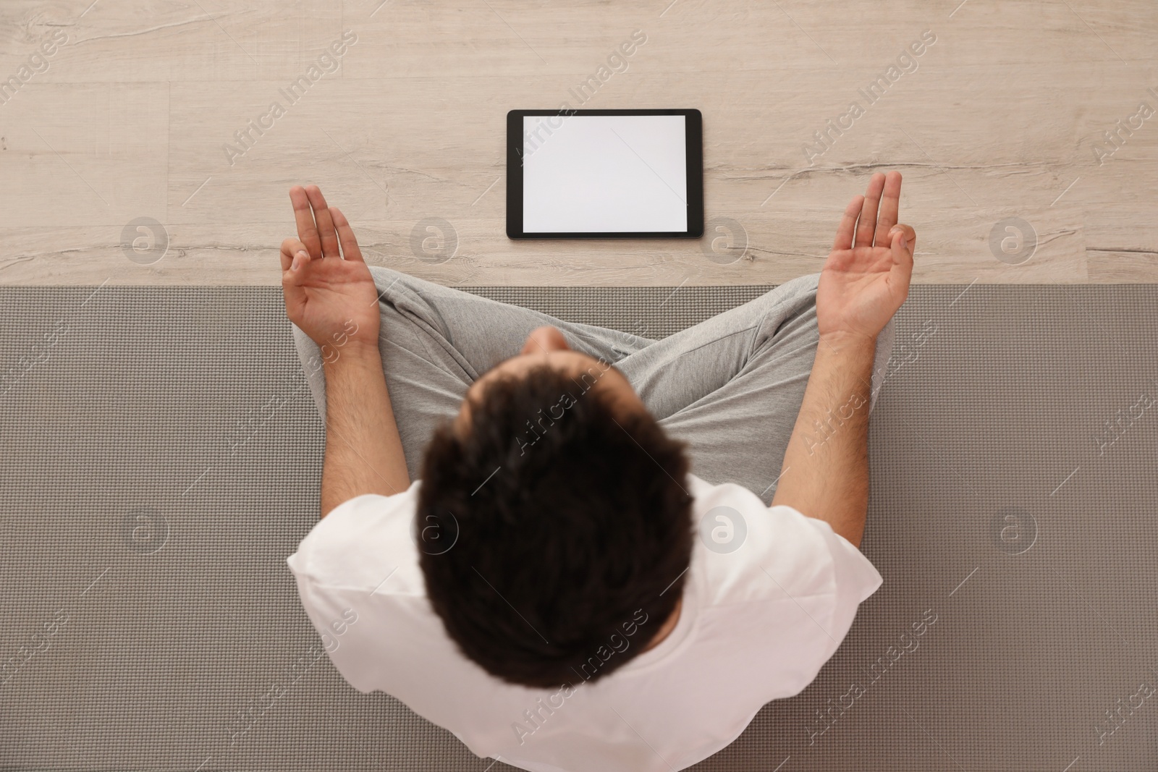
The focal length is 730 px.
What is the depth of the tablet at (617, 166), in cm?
107.3
